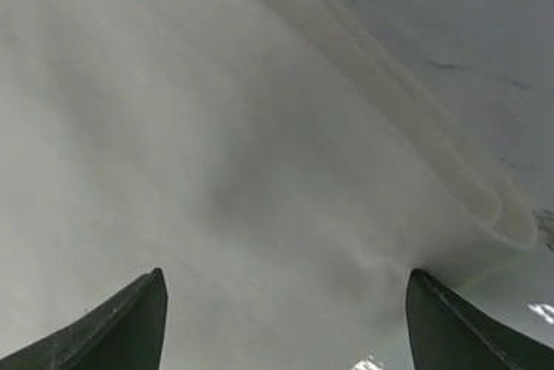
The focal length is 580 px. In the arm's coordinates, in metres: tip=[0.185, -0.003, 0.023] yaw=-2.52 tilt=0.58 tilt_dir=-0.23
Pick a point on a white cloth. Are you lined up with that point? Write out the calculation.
White cloth: at (139, 91)
Where the gripper would land: (308, 259)
Offset right in the picture ≈ -0.049 m
Offset up in the picture ≈ 0.043 m
Picture right, in the arm's axes = (cos(yaw), sin(yaw)) = (cos(-2.52), sin(-2.52)) = (-0.813, -0.582)
Picture up, in the arm's axes = (-sin(yaw), cos(yaw)) = (0.582, -0.813)
Move = offset right * picture right + offset up * picture up = -0.049 * (-0.813, -0.582) + 0.043 * (0.582, -0.813) = (0.065, -0.006) m
Target = tip + move = (0.185, -0.003) + (0.065, -0.006) = (0.250, -0.009) m
Length of the move = sqrt(0.065^2 + (-0.006)^2) = 0.065 m
Lined up (within 0.02 m)? 0.065 >= 0.02, so no
